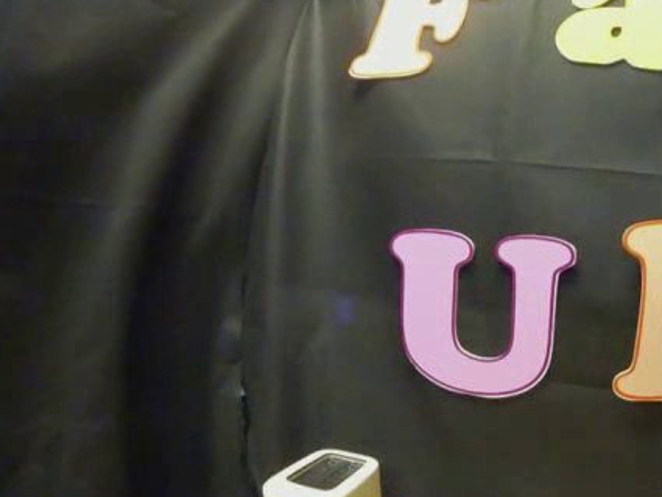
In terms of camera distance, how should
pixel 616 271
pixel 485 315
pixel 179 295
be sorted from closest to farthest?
pixel 616 271 < pixel 485 315 < pixel 179 295

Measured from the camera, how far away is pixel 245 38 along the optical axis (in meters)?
0.904

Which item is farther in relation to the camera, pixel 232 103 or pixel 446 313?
pixel 232 103

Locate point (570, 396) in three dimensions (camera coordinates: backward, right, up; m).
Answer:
(-0.624, 0.334, -0.245)

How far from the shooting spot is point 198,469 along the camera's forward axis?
2.706 feet

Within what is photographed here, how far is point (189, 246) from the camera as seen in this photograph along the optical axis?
0.855m

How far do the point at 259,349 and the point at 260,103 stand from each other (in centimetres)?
52.1

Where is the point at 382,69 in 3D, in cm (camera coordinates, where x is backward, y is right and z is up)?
(-83.4, 6.7, 35.6)

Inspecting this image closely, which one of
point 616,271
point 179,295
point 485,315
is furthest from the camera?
point 179,295

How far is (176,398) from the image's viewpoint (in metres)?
0.817

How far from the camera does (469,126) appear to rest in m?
0.735

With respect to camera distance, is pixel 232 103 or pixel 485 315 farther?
pixel 232 103

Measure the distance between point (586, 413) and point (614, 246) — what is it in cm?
28.4

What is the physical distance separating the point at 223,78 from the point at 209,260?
372mm

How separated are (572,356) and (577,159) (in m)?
0.327

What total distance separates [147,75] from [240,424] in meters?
0.719

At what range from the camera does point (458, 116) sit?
747 mm

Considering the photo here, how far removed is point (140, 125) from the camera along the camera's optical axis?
776 millimetres

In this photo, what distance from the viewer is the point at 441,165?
29.67 inches

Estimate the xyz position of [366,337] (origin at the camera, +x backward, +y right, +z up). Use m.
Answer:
(-0.801, 0.055, -0.162)

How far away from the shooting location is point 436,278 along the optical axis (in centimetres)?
73.6

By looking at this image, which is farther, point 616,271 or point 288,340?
point 288,340

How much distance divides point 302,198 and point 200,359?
14.45 inches
